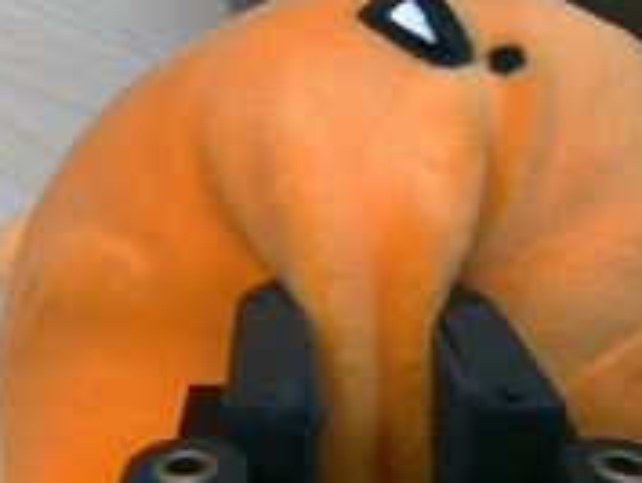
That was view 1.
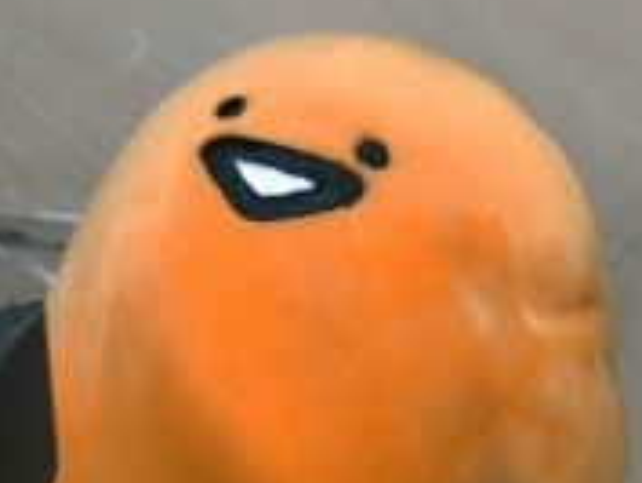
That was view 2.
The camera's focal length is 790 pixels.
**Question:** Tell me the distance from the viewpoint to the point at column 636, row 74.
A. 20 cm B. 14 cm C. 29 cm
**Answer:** C. 29 cm

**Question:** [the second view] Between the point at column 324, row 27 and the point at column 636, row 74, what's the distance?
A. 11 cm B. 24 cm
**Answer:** A. 11 cm

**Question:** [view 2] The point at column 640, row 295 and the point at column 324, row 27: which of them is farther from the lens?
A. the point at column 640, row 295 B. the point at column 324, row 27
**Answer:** B. the point at column 324, row 27

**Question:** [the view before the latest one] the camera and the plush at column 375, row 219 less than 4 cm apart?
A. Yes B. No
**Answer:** B. No

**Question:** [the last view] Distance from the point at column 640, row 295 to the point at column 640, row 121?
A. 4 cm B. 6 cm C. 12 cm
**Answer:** B. 6 cm

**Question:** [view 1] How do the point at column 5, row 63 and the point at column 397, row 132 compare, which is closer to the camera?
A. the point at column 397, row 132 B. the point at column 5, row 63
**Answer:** A. the point at column 397, row 132

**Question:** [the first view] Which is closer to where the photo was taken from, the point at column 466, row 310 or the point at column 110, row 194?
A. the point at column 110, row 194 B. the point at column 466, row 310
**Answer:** B. the point at column 466, row 310

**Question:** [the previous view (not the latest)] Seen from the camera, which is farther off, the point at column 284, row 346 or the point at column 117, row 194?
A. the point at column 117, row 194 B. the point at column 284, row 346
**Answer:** A. the point at column 117, row 194

